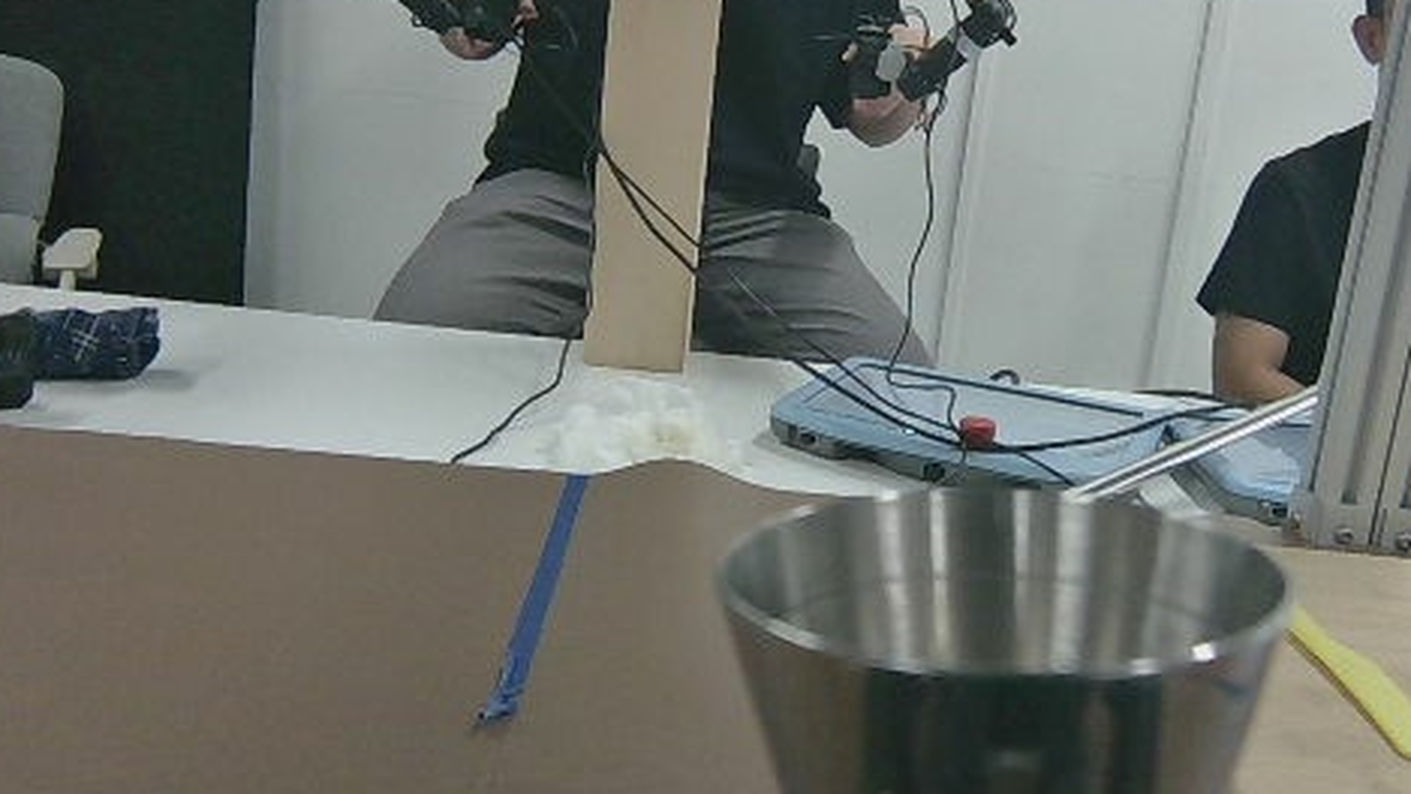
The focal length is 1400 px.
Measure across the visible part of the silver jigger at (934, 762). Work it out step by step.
Actual size ≈ 4.5 cm
Opposite edges: (774, 762), (1231, 762)
Size in the image = 1231 − 774 = 457 px
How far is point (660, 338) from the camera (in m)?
1.28
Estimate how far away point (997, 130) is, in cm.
261.6
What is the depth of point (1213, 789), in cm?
13.5
